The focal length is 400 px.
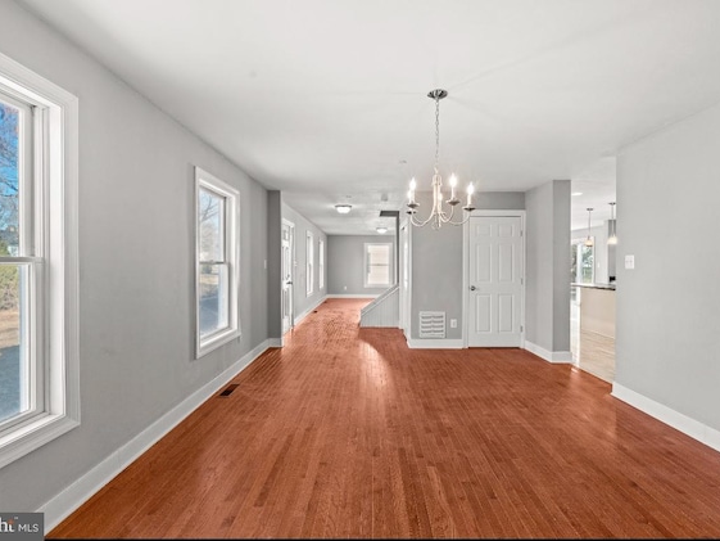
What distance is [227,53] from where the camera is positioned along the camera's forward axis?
216 centimetres

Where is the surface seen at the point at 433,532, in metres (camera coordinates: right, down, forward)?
(0.33, 1.19, 1.84)

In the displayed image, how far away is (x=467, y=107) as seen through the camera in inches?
112

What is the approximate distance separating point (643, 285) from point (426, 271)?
2.93m

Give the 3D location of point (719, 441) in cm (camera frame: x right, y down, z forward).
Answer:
(242, 115, 268)

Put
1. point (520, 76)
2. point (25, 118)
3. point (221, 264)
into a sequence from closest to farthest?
point (25, 118) < point (520, 76) < point (221, 264)

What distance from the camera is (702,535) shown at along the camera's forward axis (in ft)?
5.83

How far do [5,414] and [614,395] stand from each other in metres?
4.49

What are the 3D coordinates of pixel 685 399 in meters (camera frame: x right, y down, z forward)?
(2.44, 0.96, 2.99)

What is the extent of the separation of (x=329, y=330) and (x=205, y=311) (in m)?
3.75

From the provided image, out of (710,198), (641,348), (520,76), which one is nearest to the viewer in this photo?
(520,76)

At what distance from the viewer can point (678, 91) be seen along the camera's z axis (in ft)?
8.45

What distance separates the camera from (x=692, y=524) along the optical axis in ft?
6.25

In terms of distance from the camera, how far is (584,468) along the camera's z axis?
2433mm

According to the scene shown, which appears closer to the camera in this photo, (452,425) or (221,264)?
(452,425)

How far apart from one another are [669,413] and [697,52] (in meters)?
2.57

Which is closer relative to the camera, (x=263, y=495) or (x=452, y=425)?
(x=263, y=495)

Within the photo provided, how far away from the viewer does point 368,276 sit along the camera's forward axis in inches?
565

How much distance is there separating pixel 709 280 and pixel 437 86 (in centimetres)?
235

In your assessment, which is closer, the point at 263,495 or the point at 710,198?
the point at 263,495

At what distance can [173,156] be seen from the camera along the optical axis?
3.15 metres

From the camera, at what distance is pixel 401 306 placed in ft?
25.8

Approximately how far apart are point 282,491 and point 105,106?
238cm
